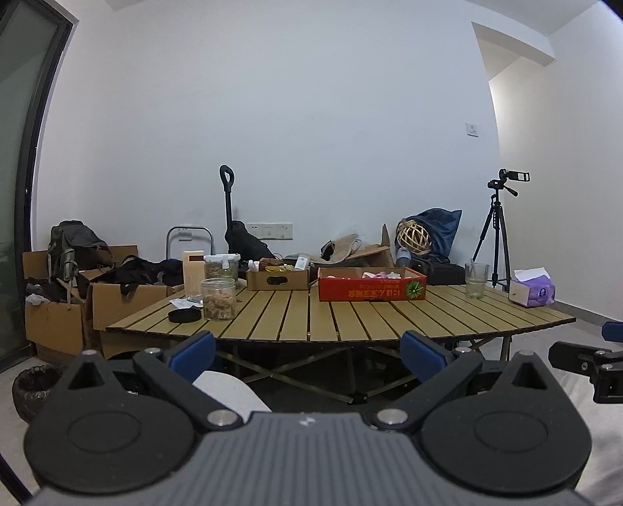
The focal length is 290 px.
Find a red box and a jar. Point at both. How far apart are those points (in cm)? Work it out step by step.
Red box: pixel (349, 285), depth ≈ 82.0 cm
Jar: pixel (217, 290), depth ≈ 64.9 cm
Offset across the image ≈ 32.7 cm
Depth offset = 82.0 - 64.9 = 17.1 cm
Total distance = √(offset across the image² + depth offset²) = √(32.7² + 17.1²) = 36.9 cm
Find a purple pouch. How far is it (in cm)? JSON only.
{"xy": [535, 292], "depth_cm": 63.6}
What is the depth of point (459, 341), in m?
0.527
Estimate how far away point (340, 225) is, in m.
1.590
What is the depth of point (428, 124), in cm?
153.2
